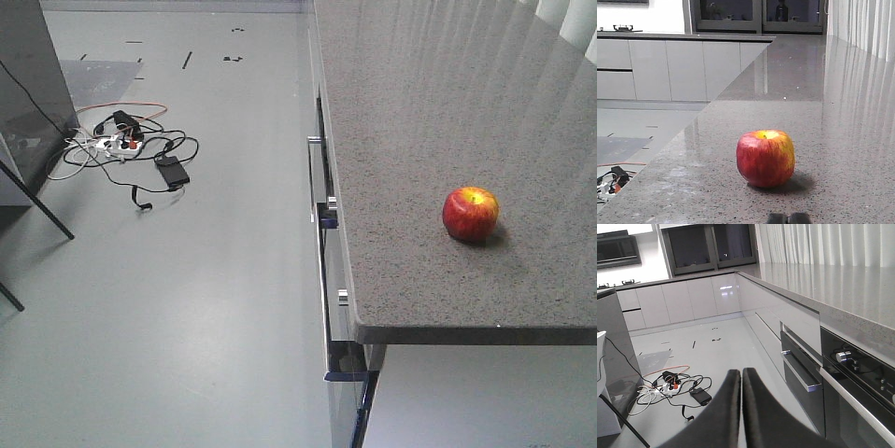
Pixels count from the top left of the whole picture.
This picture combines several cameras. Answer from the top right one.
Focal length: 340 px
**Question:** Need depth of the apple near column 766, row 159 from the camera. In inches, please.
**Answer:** 15.3

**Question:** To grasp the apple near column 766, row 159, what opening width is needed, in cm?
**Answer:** 6.9

